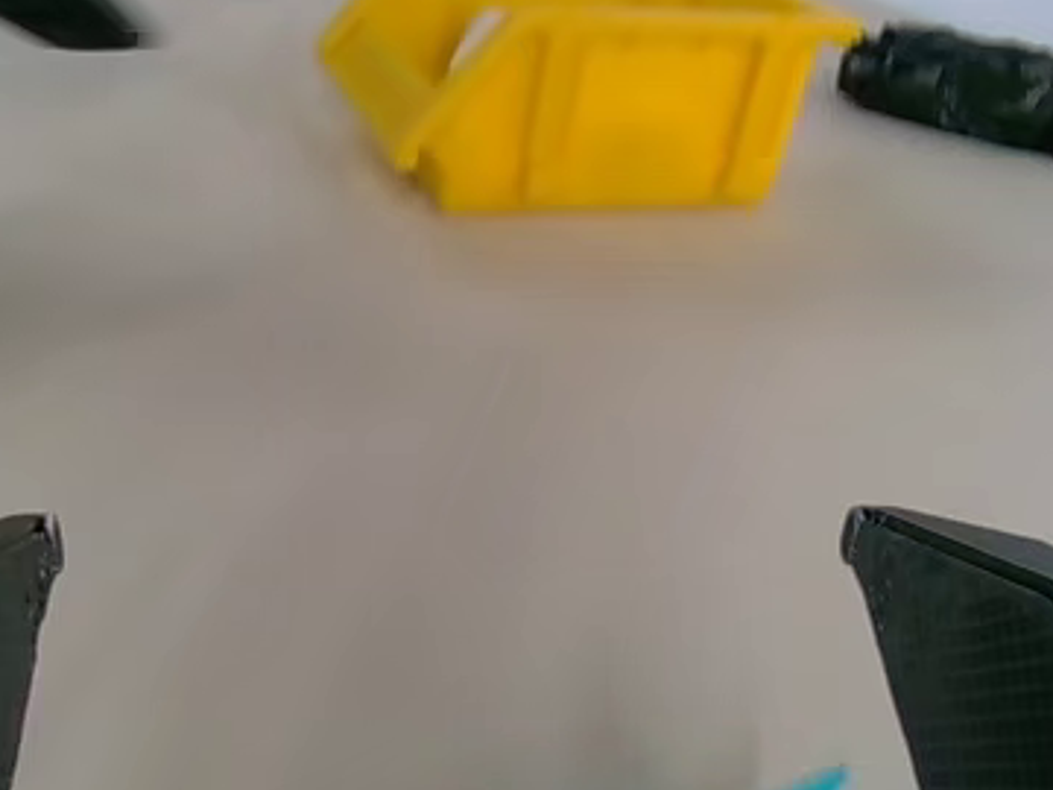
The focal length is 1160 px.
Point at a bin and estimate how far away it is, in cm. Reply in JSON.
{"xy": [688, 121], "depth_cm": 44.0}
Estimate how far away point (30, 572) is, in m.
0.099
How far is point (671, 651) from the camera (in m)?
0.258
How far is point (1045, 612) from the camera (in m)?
0.075
